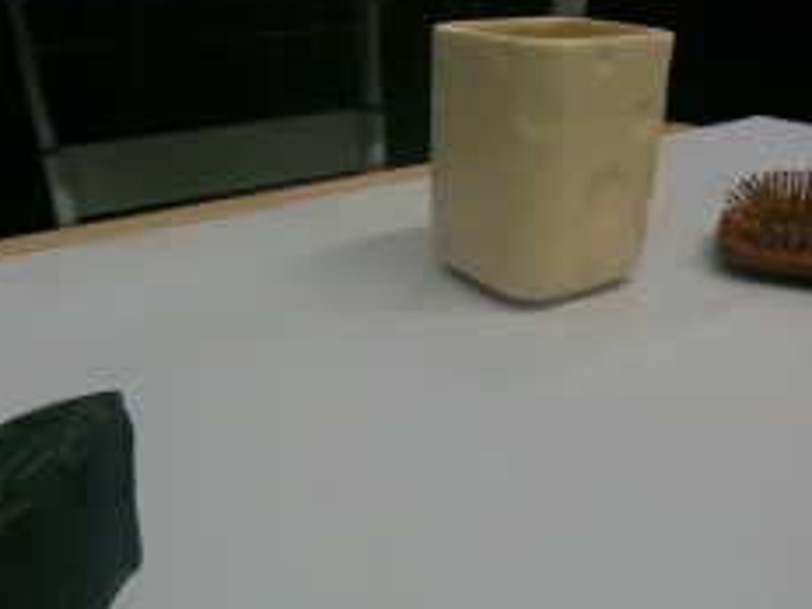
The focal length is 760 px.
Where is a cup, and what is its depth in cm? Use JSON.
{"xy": [544, 155], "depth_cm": 30.4}
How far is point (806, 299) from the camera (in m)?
0.355
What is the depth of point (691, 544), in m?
0.212
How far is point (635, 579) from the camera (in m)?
0.201
